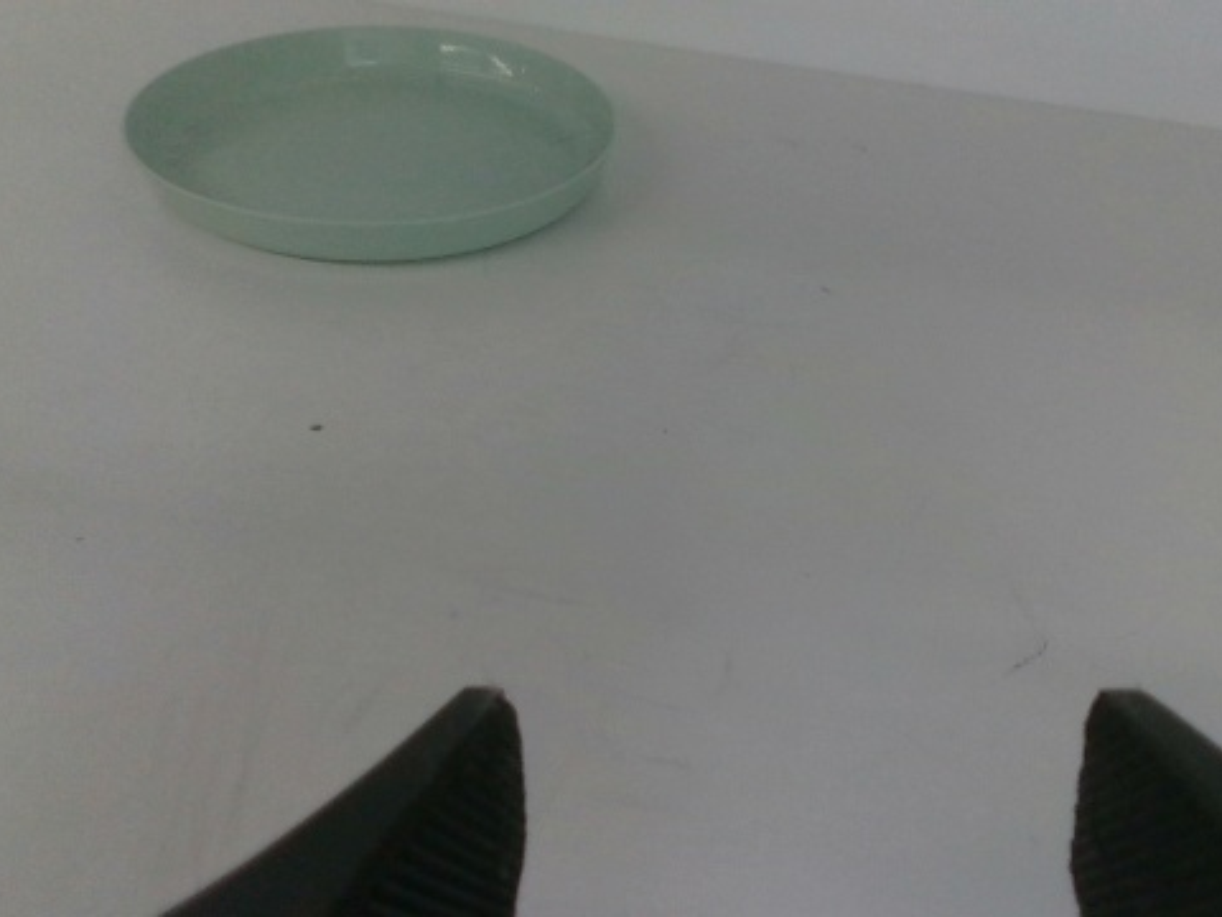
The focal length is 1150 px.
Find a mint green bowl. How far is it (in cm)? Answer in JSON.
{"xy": [370, 141], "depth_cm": 48.0}
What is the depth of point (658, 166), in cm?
49.6
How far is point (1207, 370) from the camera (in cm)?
41.0
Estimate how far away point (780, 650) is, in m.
0.289
